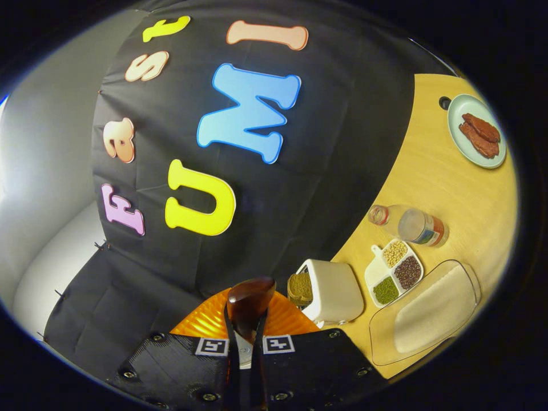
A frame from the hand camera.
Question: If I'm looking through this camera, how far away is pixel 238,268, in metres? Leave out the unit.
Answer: 0.760

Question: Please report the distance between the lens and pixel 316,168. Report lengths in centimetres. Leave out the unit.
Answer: 55.9

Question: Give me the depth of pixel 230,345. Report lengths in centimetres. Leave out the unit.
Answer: 5.9

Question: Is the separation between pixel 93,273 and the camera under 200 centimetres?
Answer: yep

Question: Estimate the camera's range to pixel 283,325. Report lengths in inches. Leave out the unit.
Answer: 3.2

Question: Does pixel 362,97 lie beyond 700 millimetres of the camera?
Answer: nope

